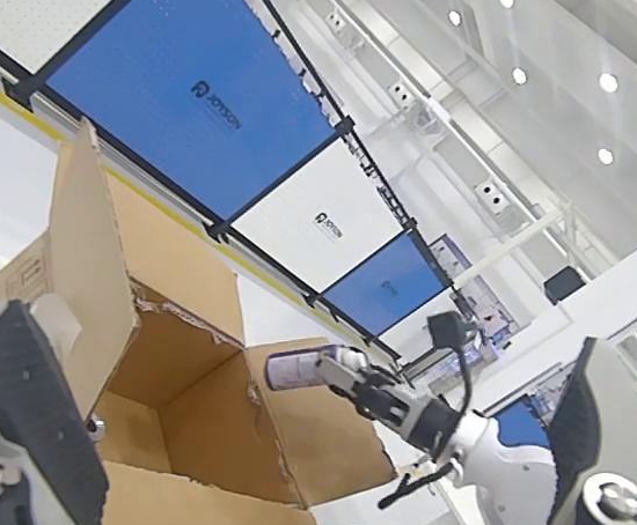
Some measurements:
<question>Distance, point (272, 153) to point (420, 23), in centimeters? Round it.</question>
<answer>749 centimeters</answer>
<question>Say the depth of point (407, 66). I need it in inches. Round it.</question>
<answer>375 inches</answer>
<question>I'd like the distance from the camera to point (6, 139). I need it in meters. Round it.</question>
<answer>2.17 meters</answer>
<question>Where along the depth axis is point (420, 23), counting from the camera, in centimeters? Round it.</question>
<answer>979 centimeters</answer>
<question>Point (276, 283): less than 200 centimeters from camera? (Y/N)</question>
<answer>N</answer>
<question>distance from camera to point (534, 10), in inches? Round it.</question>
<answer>357 inches</answer>
